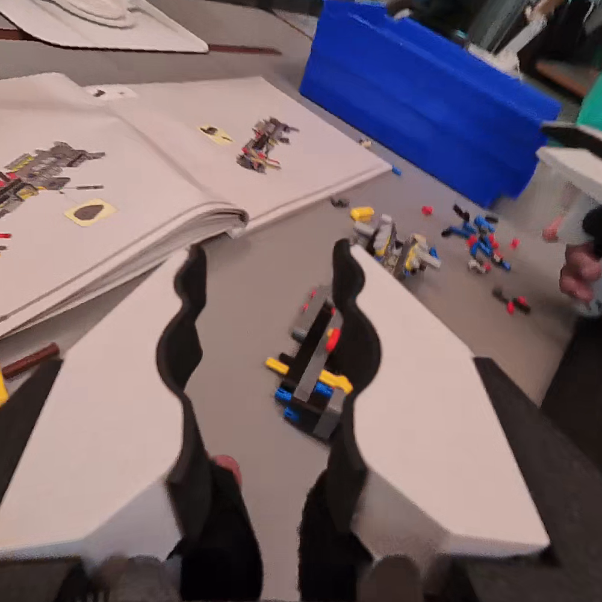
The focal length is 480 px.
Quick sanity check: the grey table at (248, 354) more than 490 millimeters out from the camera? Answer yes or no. no
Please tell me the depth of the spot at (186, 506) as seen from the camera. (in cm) 7.0 centimeters
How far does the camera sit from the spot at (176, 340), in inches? 3.9 inches
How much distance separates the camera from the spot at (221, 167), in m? 0.375 meters
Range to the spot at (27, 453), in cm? 7.2 centimeters
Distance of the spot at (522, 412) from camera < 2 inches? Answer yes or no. no
